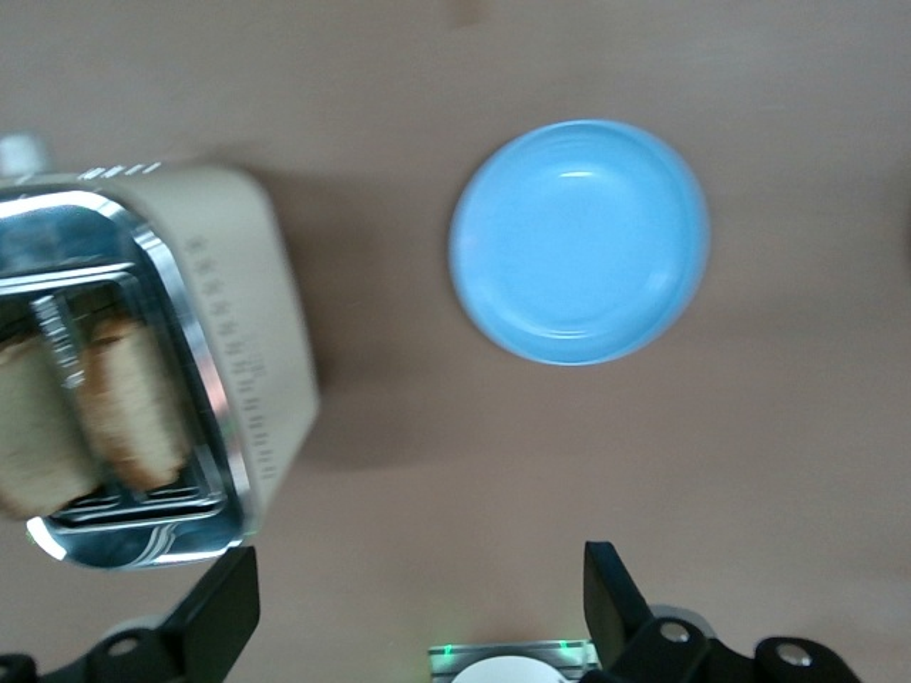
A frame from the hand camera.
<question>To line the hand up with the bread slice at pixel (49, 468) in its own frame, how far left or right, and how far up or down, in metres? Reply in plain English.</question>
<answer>The in-plane displacement from the gripper axis to the bread slice at pixel (49, 468) amounts to 0.233 metres left and 0.024 metres down.</answer>
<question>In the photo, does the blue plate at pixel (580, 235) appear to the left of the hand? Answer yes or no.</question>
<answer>no</answer>
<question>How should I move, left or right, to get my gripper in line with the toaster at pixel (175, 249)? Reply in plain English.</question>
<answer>Relative to my fingers, the toaster at pixel (175, 249) is on my left.</answer>
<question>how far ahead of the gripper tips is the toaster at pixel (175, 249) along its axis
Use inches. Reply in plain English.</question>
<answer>Projected onto the approach axis, the distance from the fingertips to the toaster at pixel (175, 249) comes to 5.8 inches.</answer>
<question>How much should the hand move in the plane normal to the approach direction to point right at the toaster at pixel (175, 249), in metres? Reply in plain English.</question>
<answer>To line the gripper up with the toaster at pixel (175, 249) in its own frame, it should move 0.147 metres left and 0.104 metres up.</answer>
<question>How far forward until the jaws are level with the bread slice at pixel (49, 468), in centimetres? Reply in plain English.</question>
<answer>The fingertips would draw level with the bread slice at pixel (49, 468) after a forward move of 15.8 centimetres.</answer>
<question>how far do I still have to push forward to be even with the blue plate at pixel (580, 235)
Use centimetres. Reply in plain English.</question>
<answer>Counting only the direction the gripper points, the blue plate at pixel (580, 235) is ahead of the jaw tips by 30.5 centimetres.</answer>
